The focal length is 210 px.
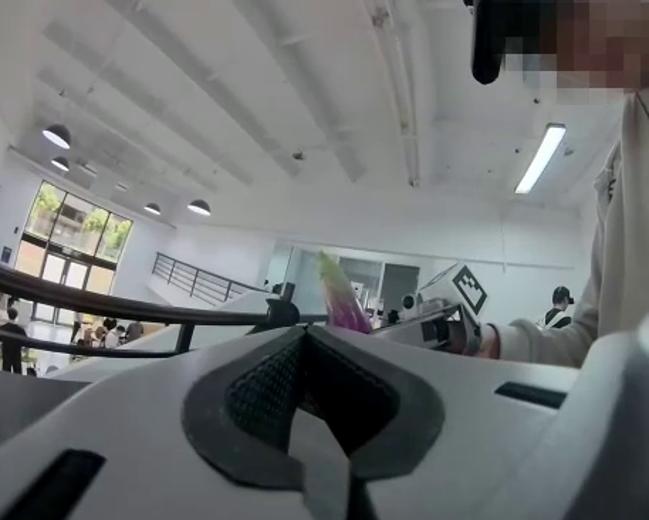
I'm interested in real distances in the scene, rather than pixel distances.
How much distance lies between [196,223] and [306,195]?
3937 mm

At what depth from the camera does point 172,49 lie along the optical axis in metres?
1.620

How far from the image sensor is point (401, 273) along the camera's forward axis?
5311 mm

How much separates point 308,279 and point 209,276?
9.095 feet

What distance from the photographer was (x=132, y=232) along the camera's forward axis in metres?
5.499

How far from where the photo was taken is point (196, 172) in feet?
16.124

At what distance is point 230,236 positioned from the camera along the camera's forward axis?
5510mm

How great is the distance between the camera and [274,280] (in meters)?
5.630

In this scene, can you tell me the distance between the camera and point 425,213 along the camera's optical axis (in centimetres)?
360.0

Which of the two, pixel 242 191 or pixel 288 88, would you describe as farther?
pixel 242 191

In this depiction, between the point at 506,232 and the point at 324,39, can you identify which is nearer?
the point at 324,39

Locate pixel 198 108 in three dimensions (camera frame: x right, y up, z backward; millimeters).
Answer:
(-2262, 2644, -2831)

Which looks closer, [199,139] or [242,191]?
[199,139]

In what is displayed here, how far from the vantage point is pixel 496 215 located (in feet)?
10.061

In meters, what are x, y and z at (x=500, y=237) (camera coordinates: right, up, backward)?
(2.891, 0.249, -3.014)

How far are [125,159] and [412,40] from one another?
7161mm

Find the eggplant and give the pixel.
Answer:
(341,297)

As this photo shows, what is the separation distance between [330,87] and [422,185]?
2369mm
